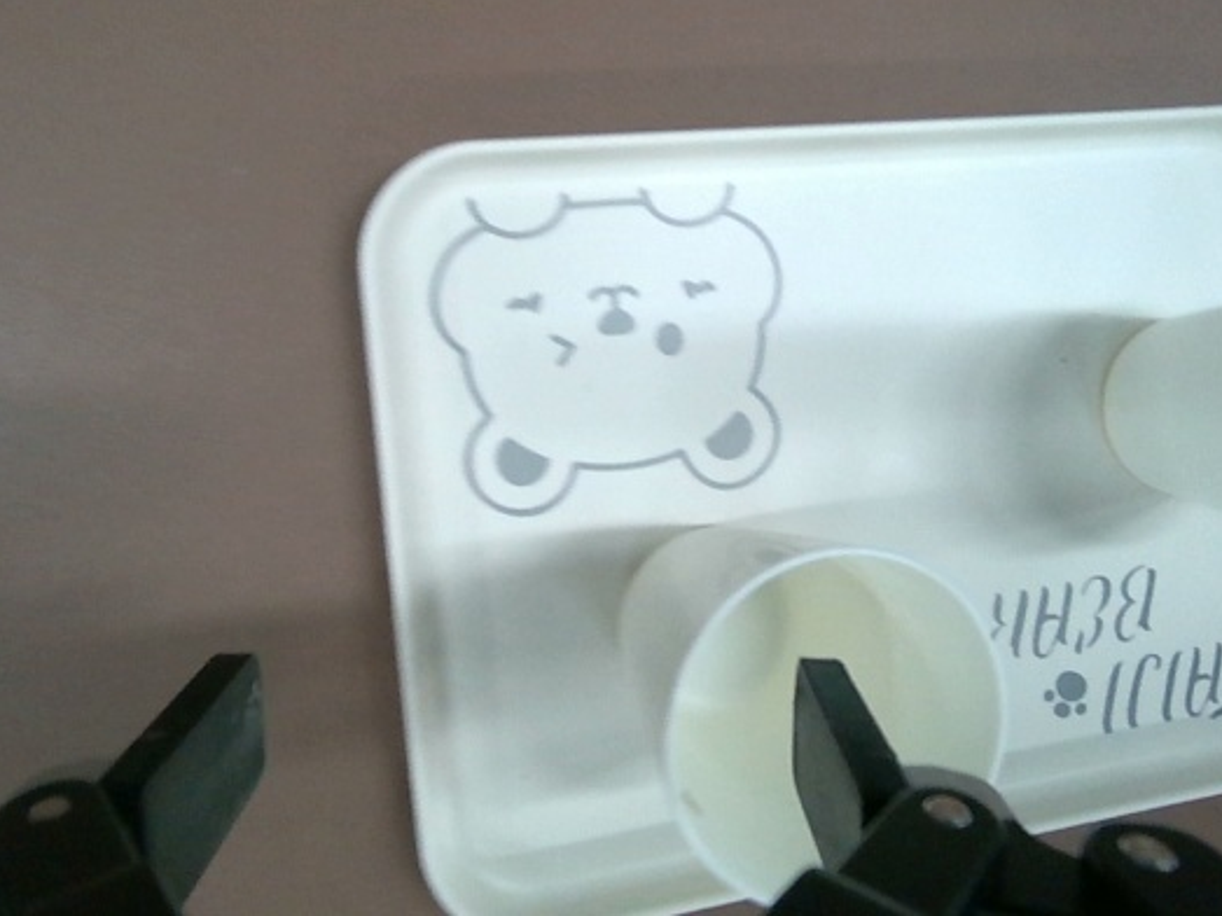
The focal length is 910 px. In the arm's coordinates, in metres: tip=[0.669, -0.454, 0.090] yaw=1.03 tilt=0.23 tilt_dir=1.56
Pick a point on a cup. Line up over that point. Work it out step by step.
Cup: at (730, 606)
Where the gripper would land: (484, 596)
Error right in the picture: about 0.047 m
Error up in the picture: about 0.011 m
Picture right, in the arm's axes = (cos(yaw), sin(yaw)) = (cos(1.03), sin(1.03)) = (0.515, 0.857)
Picture up, in the arm's axes = (-sin(yaw), cos(yaw)) = (-0.857, 0.515)
Move = error right * picture right + error up * picture up = 0.047 * (0.515, 0.857) + 0.011 * (-0.857, 0.515) = (0.015, 0.046) m
New position = tip + move = (0.669, -0.454) + (0.015, 0.046) = (0.684, -0.408) m
Distance to move = sqrt(0.015^2 + 0.046^2) = 0.048 m
Lined up before the move (within 0.02 m)? 0.048 >= 0.02, so no
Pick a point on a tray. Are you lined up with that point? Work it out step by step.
Tray: at (648, 337)
Where the gripper would land: (484, 596)
Error right in the picture: about 0.049 m
Error up in the picture: about 0.072 m
Picture right, in the arm's axes = (cos(yaw), sin(yaw)) = (cos(1.03), sin(1.03)) = (0.515, 0.857)
Picture up, in the arm's axes = (-sin(yaw), cos(yaw)) = (-0.857, 0.515)
Move = error right * picture right + error up * picture up = 0.049 * (0.515, 0.857) + 0.072 * (-0.857, 0.515) = (-0.036, 0.079) m
New position = tip + move = (0.669, -0.454) + (-0.036, 0.079) = (0.633, -0.375) m
Distance to move = sqrt((-0.036)^2 + 0.079^2) = 0.087 m
Lined up (within 0.02 m)? 0.087 >= 0.02, so no
